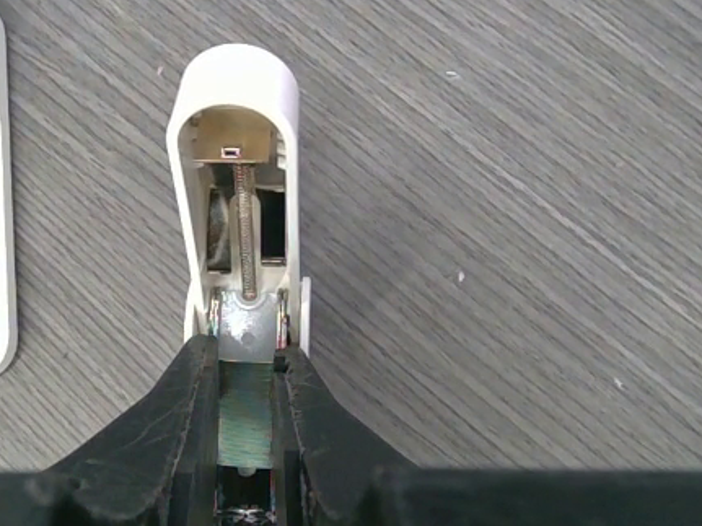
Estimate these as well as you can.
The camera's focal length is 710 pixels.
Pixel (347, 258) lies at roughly 18 centimetres from the camera.
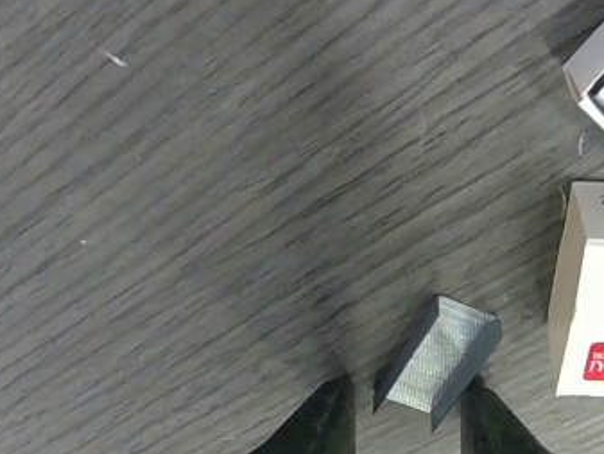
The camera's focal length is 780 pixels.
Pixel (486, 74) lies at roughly 11 centimetres from the camera.
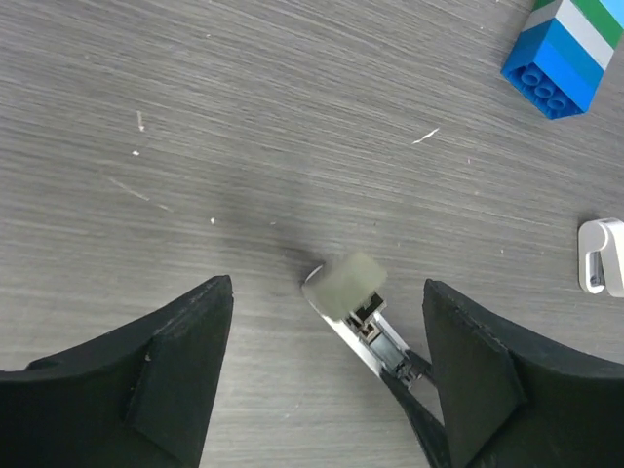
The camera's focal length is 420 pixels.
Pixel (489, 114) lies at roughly 32 centimetres from the camera.
